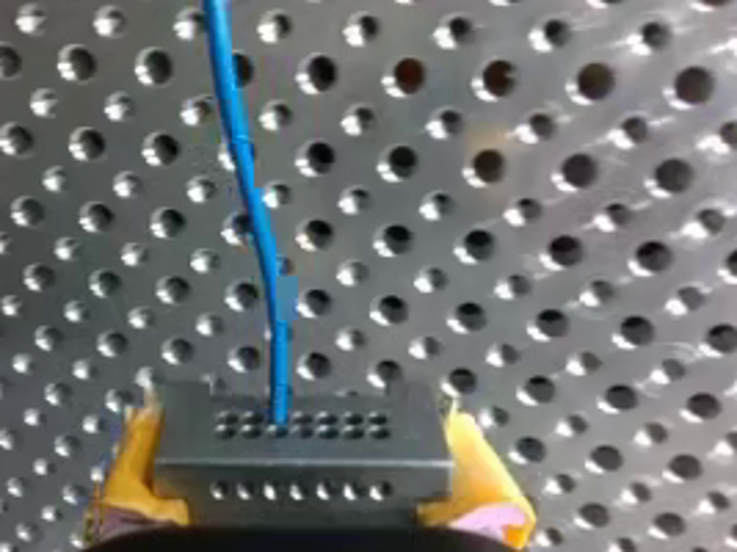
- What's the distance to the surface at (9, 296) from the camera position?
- ~0.236 m
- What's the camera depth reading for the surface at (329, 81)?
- ~0.203 m
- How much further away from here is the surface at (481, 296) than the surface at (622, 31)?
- ~0.031 m
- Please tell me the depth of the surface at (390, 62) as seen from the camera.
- ~0.193 m
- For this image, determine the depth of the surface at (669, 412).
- ~0.223 m
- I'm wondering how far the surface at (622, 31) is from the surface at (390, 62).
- ~0.049 m
